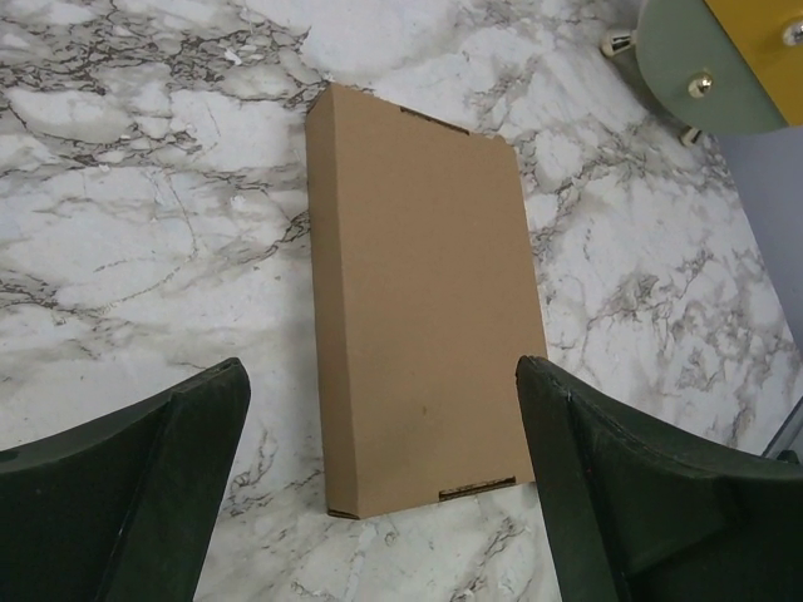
In this image, which is closer: the narrower ready-made brown box or the yellow block?
Options: the yellow block | the narrower ready-made brown box
the narrower ready-made brown box
how long is the narrower ready-made brown box
Options: 10.1cm | 19.6cm
19.6cm
